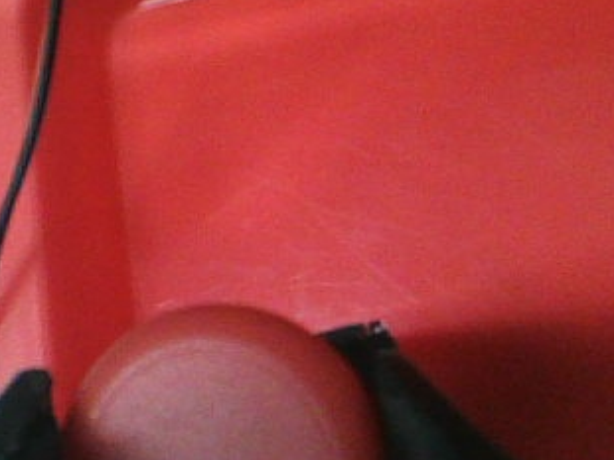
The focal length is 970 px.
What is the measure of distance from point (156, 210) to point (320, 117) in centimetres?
4.4

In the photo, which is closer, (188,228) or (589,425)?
(589,425)

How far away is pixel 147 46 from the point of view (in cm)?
23.5

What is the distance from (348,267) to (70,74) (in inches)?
3.00

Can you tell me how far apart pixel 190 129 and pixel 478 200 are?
2.69 inches

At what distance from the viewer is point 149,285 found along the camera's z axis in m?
0.221

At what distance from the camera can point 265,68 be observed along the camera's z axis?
23.1cm

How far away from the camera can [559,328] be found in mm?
208

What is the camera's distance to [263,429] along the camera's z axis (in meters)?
0.103

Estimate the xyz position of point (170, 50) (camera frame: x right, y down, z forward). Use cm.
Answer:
(-3.3, -4.4, 23.5)

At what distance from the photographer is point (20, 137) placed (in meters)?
0.205

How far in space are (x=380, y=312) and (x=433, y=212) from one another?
2.5cm

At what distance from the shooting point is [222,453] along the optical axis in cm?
10.2

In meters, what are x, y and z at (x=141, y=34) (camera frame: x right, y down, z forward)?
(-0.041, -0.048, 0.236)

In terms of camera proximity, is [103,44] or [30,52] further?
[103,44]

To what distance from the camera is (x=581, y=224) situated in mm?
212

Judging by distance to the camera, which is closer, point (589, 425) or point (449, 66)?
point (589, 425)

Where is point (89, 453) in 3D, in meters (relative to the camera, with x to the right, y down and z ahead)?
(-0.023, 0.024, 0.103)

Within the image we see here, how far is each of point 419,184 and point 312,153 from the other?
2.5 centimetres

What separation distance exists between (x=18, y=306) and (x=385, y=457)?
0.375ft

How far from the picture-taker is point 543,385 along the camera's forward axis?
20.5 centimetres
